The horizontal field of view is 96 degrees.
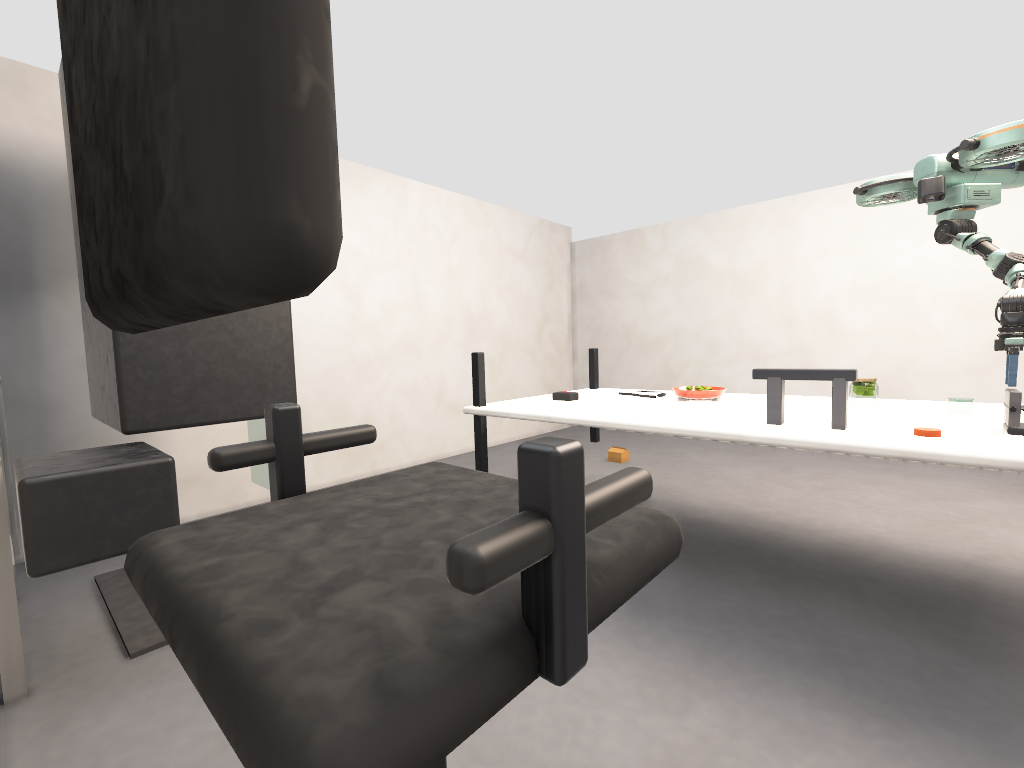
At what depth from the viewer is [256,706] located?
343 millimetres

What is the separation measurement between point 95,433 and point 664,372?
4.92 metres

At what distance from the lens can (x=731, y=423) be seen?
1762 mm

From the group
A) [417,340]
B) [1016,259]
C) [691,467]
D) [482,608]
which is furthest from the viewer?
[417,340]

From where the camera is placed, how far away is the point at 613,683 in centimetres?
144.8

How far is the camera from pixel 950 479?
11.171 ft

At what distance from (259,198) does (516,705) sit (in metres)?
1.53

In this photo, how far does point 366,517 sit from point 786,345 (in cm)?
476.6

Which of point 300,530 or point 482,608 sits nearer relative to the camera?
point 482,608

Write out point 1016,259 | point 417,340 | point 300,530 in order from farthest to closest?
point 417,340, point 1016,259, point 300,530

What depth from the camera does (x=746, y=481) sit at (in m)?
3.51

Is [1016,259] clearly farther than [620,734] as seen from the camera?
Yes

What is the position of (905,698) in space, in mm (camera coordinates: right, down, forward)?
(1142, 913, 1352)

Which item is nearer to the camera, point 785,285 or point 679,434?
point 679,434

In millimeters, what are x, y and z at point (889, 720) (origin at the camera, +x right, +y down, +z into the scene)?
(1034, 922, 1276)

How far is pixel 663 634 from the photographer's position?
168.5cm

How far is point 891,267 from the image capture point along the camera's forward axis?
391.0 centimetres

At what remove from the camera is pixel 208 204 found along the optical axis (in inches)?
10.28

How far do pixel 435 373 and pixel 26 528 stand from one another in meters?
3.30

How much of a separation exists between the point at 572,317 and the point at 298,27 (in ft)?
19.46

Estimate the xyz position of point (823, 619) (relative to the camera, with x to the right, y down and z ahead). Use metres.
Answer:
(1.168, 0.883, 1.746)

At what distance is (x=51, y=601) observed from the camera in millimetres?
2049

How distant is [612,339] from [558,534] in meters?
5.50
